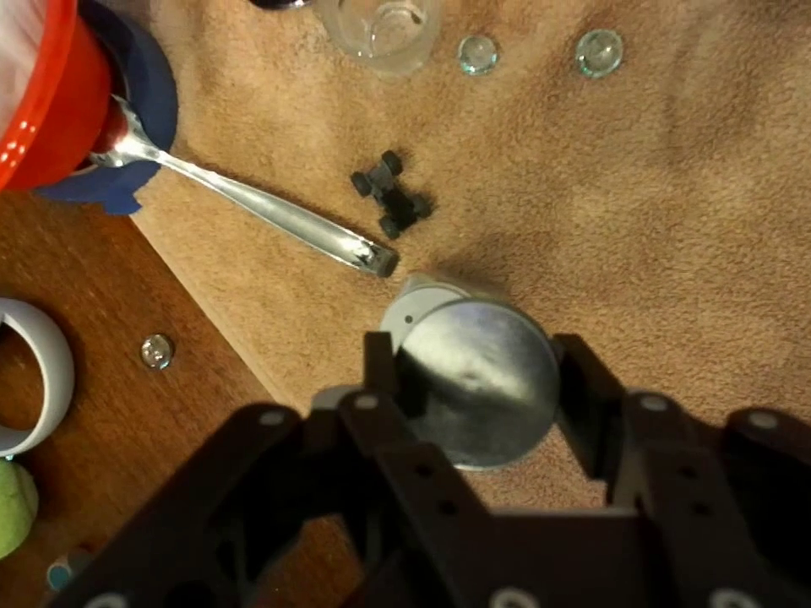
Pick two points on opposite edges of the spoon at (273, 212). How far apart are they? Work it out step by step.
Actual span ≈ 16.6 cm
Edges: (112, 132), (391, 272)
Span in pixels = √((391 - 112)² + (272 - 132)²) = 312 px
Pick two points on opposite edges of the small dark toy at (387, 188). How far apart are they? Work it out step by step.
Actual span ≈ 3.5 cm
Edges: (374, 168), (411, 224)
Span in pixels = √((411 - 374)² + (224 - 168)²) = 67 px
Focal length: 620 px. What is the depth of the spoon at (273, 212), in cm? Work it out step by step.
Depth = focal length · actual span / span in pixels = 620 · 16.6 / 312 = 33.0 cm
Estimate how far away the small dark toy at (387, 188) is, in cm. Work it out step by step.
Depth = focal length · actual span / span in pixels = 620 · 3.5 / 67 = 32.4 cm
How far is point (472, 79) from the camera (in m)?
0.309
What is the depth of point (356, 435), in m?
0.114
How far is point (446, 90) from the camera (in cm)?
31.3
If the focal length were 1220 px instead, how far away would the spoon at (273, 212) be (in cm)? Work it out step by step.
Depth = focal length · actual span / span in pixels = 1220 · 16.6 / 312 = 64.9 cm
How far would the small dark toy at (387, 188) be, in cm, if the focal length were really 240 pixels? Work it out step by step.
Depth = focal length · actual span / span in pixels = 240 · 3.5 / 67 = 12.5 cm
